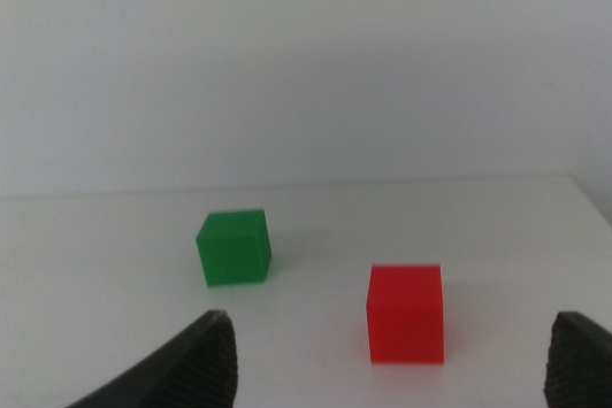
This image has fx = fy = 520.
**Question:** If tape were laid horizontally from the left edge of the picture, which would it reach only using more tape, the green cube located at (234, 246) or the red cube located at (405, 287)?
a) the red cube
b) the green cube
**Answer:** a) the red cube

**Question:** A cursor meant for the green cube located at (234, 246) was placed on the red cube located at (405, 287) by mistake. Which direction, as seen in this photo, corrects it: left or right?
a) left
b) right
**Answer:** a) left

